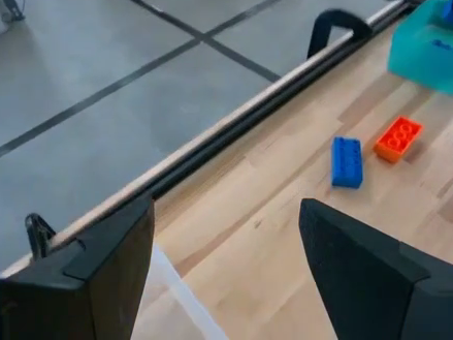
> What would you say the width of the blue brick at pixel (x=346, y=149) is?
My estimate is 1.3 inches.
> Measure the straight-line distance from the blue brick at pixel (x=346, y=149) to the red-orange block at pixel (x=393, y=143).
Roughly 2.4 inches in a straight line.
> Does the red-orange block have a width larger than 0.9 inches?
yes
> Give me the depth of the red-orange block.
Its depth is about 16.3 inches.
